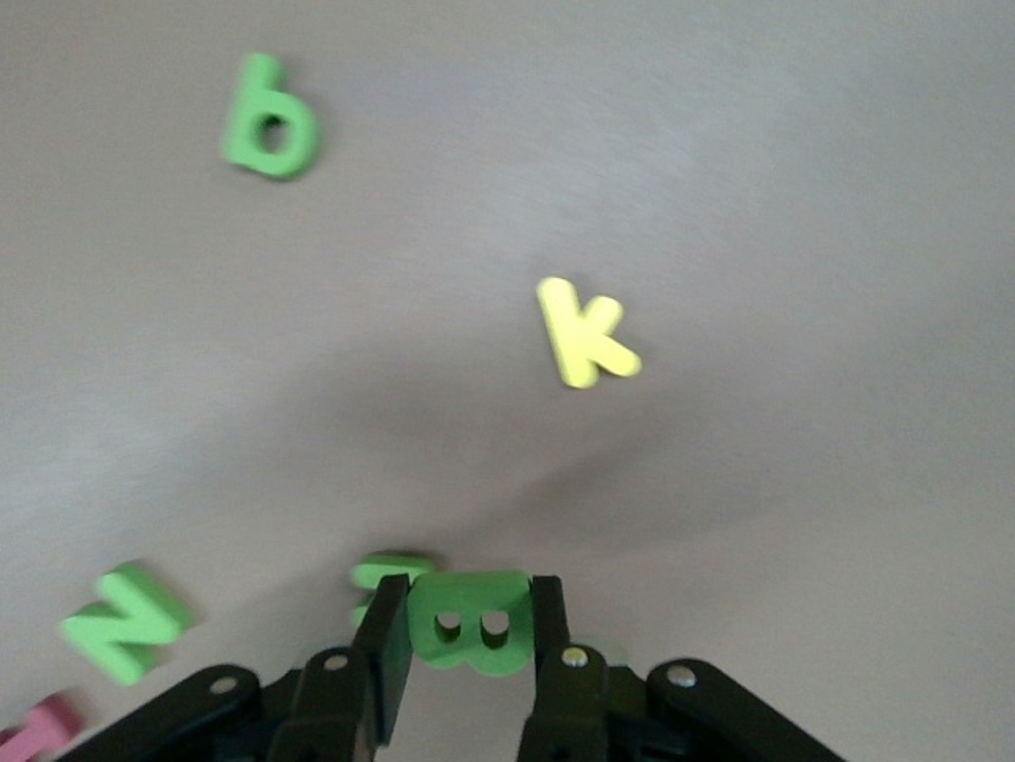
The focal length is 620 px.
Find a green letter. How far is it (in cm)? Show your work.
Position in the image: (471, 623)
Edges: (469, 573), (471, 666)
Size in the image = √((471 − 469)² + (666 − 573)²) = 93 px
True size ≈ 2.4 cm
Distance from the camera = focal length × true size / size in the image = 620 × 2.4 / 93 = 16.0 cm
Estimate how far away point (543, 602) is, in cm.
14.2
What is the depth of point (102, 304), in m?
0.19
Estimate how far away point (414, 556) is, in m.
0.20
